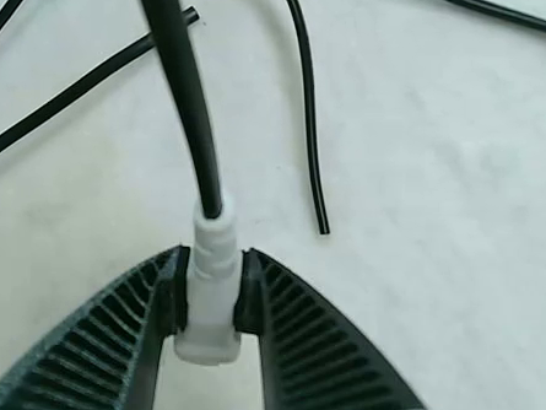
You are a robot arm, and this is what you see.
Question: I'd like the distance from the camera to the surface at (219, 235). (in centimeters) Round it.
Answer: ~11 cm

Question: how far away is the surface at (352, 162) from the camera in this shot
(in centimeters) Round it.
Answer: ~19 cm

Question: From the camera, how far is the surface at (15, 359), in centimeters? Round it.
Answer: ~19 cm

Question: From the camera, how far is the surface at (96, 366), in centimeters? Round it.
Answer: ~9 cm

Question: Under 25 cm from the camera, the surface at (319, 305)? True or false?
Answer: true

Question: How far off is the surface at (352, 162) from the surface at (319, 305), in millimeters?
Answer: ~82 mm

